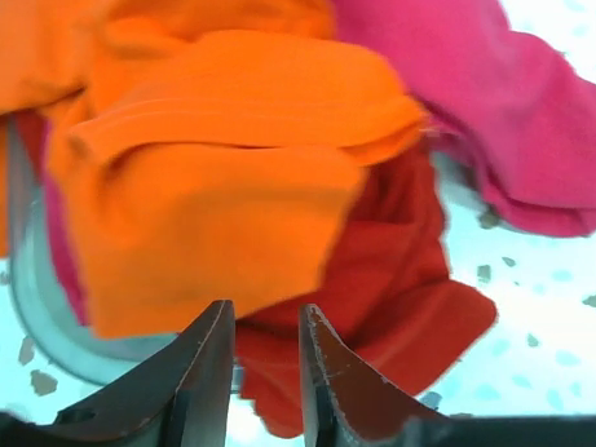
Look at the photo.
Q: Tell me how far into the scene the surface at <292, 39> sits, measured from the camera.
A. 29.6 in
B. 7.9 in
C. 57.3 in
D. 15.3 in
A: B
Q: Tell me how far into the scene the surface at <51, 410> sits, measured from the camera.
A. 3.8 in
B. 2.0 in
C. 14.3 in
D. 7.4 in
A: C
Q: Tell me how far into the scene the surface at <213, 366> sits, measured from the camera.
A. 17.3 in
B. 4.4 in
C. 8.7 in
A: B
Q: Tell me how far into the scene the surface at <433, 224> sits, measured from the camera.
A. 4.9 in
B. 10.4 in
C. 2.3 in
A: B
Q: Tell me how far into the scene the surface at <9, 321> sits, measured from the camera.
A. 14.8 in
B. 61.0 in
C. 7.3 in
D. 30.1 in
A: A
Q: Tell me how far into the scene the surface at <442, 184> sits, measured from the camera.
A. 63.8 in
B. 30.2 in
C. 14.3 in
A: C
